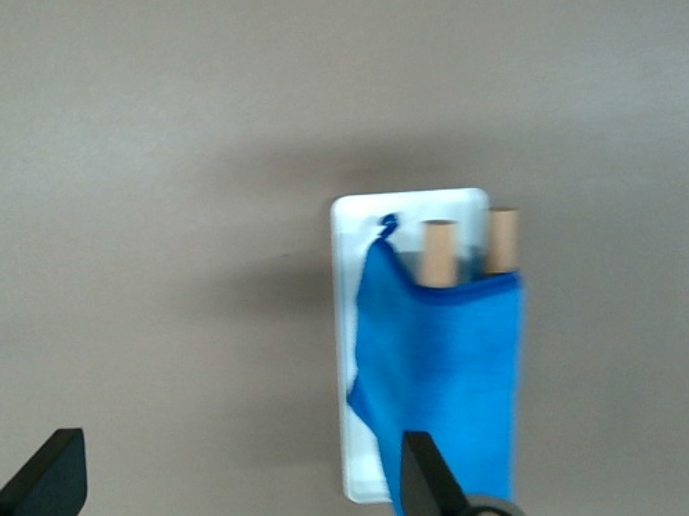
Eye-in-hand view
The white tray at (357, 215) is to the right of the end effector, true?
yep
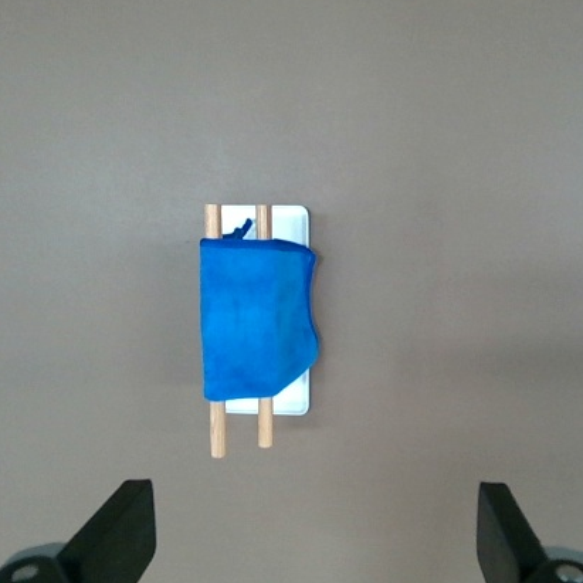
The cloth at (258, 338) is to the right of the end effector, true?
nope
